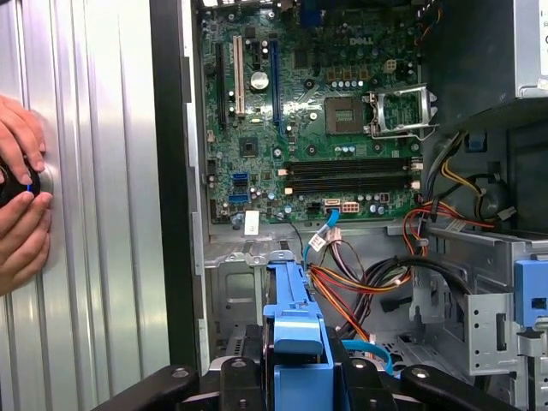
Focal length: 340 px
estimated depth of the point at (361, 372): 4.1 inches
the point at (405, 20) depth (from camera): 14.8 inches
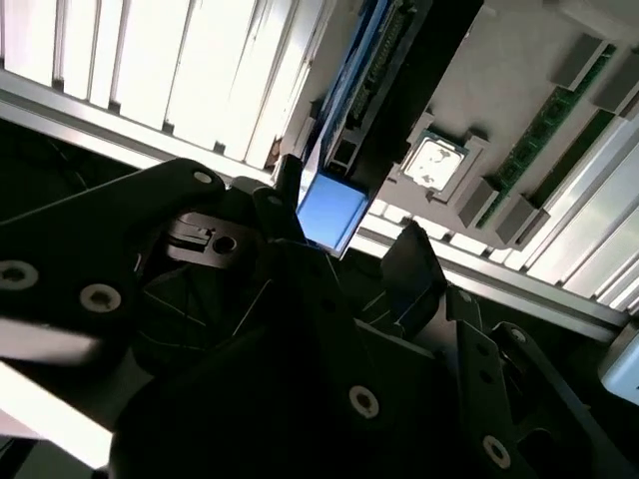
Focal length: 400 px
estimated depth of the point at (88, 81): 10.9 inches
the point at (432, 312) depth (from camera): 4.7 inches
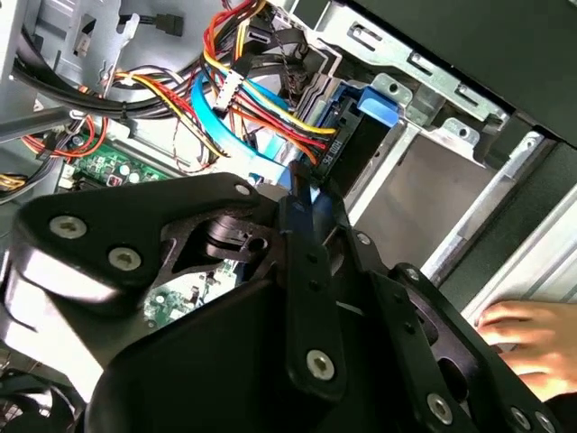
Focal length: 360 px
estimated depth of the point at (529, 195): 5.7 inches
the point at (333, 222) depth (from camera): 5.1 inches
